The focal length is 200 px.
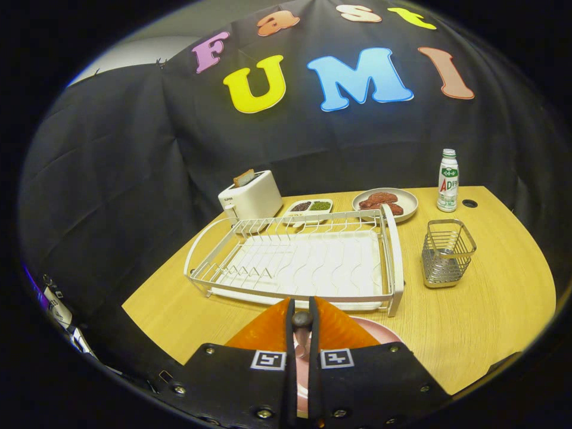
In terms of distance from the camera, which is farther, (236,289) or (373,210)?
(373,210)

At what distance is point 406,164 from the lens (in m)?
0.558

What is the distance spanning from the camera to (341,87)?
521mm

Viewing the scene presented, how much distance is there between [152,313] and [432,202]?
2.826 ft

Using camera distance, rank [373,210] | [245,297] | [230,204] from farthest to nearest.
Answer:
[230,204], [373,210], [245,297]

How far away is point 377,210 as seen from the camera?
0.388 metres

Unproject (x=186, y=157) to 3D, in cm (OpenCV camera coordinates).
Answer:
(-52.2, -34.5, 88.6)

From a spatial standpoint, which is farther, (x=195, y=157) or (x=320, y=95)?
(x=195, y=157)

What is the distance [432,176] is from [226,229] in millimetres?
778

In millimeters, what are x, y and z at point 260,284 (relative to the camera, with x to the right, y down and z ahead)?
(-55, 163, 375)

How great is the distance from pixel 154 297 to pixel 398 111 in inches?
39.26

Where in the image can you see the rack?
(297, 262)

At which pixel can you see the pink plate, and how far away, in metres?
[377,330], 0.188 metres

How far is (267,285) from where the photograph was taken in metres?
0.365

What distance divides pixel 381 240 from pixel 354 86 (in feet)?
1.914

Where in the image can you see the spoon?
(302, 322)

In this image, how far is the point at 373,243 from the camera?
38.1 cm

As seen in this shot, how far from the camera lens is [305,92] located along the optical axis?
0.586 metres

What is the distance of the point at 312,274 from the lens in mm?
355

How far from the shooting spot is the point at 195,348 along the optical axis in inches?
9.68
